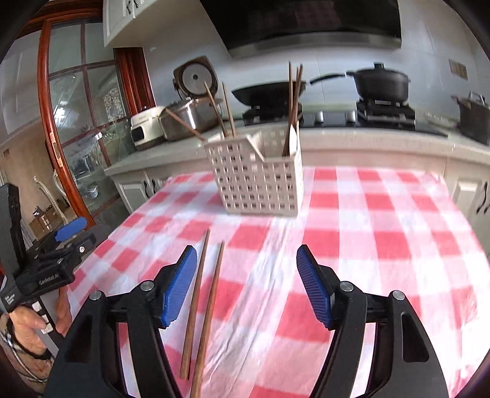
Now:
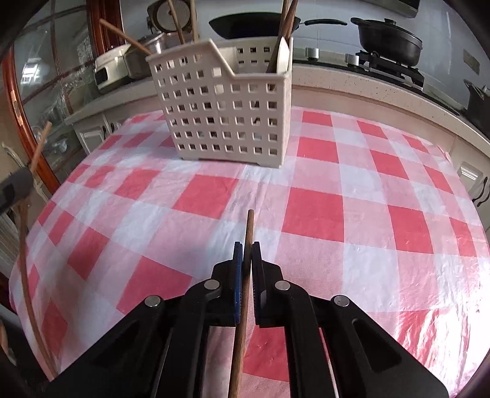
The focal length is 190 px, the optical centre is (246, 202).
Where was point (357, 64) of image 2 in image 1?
[354, 119]
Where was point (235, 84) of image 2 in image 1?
[265, 164]
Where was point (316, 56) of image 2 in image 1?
[321, 119]
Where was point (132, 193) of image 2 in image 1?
[193, 238]
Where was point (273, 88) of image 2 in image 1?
[288, 166]
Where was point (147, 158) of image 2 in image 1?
[200, 212]
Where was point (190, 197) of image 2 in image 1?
[239, 239]
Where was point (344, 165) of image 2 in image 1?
[342, 210]
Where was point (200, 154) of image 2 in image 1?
[242, 210]
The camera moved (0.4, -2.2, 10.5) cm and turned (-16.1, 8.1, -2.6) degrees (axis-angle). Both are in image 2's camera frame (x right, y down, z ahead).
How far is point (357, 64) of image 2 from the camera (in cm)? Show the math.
Match in image 1: (354, 119)
Lens distortion: too large to triangulate
Estimated depth: about 29.7 cm
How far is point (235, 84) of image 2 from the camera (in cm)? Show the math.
Match in image 1: (265, 164)
Lens distortion: too large to triangulate
Estimated depth: about 15.0 cm
